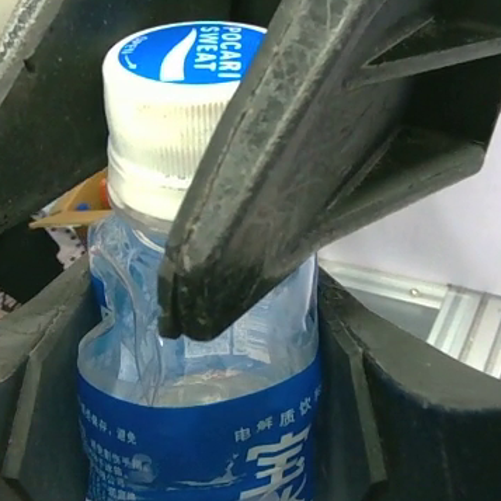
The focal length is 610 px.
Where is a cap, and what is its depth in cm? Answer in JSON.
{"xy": [174, 68], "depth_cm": 8.5}
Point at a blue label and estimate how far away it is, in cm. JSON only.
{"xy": [185, 462], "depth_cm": 9.6}
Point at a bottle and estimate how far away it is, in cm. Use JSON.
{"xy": [198, 409], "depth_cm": 9.4}
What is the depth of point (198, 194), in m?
0.069
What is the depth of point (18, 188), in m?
0.092
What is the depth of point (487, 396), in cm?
6.7
